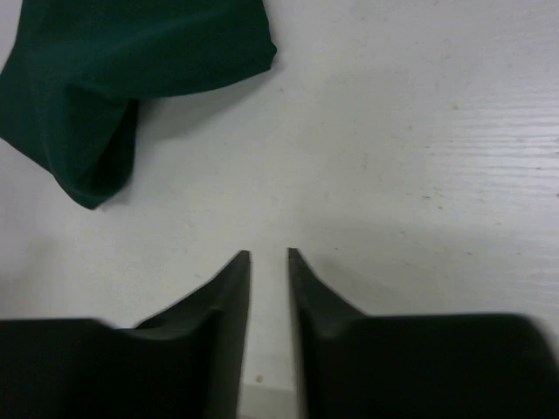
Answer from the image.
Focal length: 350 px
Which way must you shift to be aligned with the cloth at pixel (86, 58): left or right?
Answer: Left for the cloth at pixel (86, 58).
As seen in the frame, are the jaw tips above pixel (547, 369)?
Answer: Yes.
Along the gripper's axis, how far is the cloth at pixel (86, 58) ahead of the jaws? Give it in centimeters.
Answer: 13.4 cm in the pointing direction.
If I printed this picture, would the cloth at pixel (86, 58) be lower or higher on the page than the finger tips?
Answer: In the picture, the cloth at pixel (86, 58) appears higher than the finger tips.
